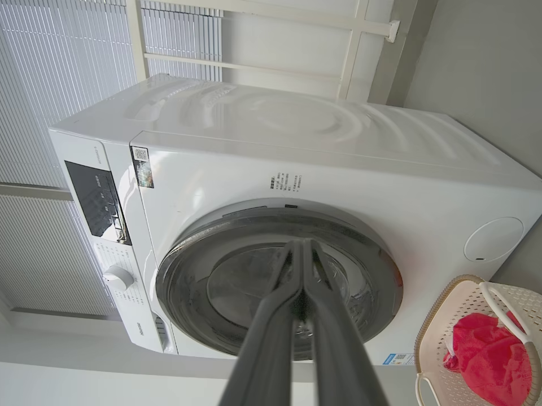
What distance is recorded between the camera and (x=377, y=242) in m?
0.412

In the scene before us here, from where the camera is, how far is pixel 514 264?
46.1 cm

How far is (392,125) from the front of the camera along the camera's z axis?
0.551 metres

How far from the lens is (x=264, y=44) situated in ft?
3.432

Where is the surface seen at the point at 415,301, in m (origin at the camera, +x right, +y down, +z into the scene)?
(0.294, 0.203, 0.542)

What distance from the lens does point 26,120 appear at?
1.209 m

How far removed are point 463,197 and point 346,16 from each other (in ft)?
2.780

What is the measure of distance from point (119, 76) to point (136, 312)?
93.9cm

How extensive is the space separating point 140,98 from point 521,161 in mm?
722

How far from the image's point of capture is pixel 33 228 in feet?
4.866

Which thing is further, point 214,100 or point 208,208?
point 214,100

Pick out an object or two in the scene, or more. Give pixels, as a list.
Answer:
- door [241, 279]
- clothes [488, 355]

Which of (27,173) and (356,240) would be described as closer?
(356,240)

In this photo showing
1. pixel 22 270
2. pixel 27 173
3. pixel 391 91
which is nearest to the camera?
pixel 391 91

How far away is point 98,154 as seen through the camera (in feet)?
1.279

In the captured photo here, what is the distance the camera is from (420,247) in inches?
18.16

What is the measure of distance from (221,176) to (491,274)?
0.518m

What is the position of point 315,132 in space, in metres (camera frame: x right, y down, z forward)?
(0.078, -0.126, 0.482)
